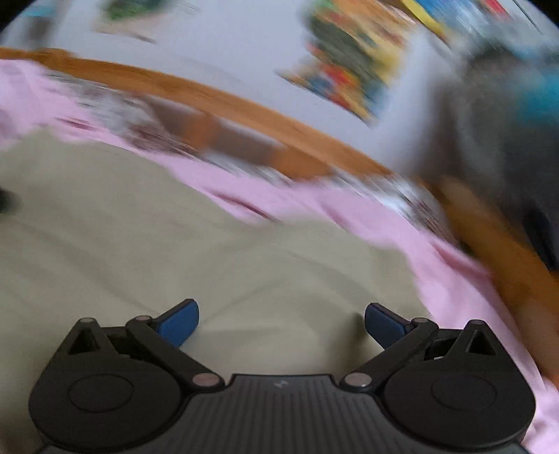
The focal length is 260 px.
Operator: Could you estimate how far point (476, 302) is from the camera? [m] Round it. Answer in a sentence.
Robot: The depth is 0.23 m.
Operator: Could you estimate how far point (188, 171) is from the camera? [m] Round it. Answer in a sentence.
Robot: The depth is 0.36 m.
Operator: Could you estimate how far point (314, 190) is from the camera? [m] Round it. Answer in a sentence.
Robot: The depth is 0.40 m.
